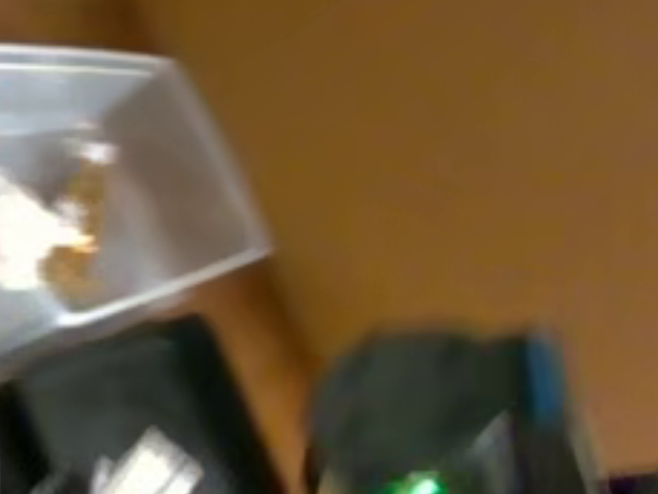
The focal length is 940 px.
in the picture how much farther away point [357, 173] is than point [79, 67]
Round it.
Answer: About 36 cm
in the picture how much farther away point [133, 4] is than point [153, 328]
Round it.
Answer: About 32 cm
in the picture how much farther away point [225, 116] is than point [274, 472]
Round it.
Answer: About 28 cm
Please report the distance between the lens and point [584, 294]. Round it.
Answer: About 97 cm
